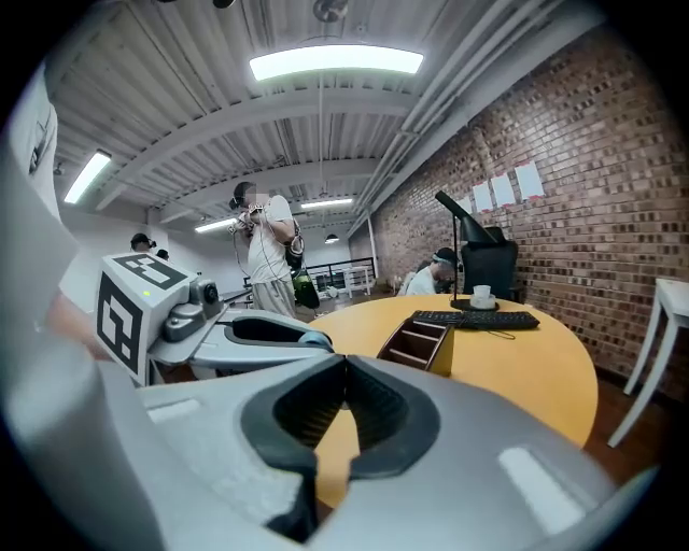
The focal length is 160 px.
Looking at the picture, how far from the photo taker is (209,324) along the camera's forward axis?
0.111 m

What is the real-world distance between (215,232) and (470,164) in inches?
242.93

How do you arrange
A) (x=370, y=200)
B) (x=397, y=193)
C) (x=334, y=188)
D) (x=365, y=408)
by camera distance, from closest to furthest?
(x=365, y=408)
(x=397, y=193)
(x=334, y=188)
(x=370, y=200)

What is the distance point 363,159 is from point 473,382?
3616mm

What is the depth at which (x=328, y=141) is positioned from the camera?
2210 millimetres

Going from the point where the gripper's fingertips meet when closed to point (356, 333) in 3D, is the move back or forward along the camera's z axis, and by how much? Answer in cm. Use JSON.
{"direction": "forward", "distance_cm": 49.0}

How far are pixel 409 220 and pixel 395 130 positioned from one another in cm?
161.4

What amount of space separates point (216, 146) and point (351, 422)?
10.529 ft

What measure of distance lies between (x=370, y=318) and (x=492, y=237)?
620 millimetres

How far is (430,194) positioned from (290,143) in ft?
7.731

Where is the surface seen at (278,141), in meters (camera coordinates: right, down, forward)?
(-1.050, -2.067, 1.984)

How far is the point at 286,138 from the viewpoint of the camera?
196.0 centimetres

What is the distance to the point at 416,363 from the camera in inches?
9.78

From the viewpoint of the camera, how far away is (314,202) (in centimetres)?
342.8

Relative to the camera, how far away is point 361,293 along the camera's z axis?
4.520 metres

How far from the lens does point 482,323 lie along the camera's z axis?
0.409 metres

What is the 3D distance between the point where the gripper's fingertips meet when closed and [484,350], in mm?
450

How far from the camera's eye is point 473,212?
4.990ft

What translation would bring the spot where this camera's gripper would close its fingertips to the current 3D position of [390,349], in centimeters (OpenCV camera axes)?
(9.4, 9.4, 19.0)

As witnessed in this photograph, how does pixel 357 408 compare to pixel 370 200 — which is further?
pixel 370 200

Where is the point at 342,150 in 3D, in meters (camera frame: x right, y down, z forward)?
(-0.059, -2.252, 2.504)

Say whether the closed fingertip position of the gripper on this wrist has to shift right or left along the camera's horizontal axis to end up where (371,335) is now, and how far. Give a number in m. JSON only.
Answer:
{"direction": "right", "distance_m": 0.100}

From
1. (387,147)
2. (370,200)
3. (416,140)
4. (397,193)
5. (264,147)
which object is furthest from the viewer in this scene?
(370,200)

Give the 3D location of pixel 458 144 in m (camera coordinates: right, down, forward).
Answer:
(1.347, -1.569, 1.404)

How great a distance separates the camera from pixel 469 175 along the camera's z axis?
1414mm

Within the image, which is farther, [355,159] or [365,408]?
[355,159]

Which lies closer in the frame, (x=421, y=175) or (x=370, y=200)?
(x=421, y=175)
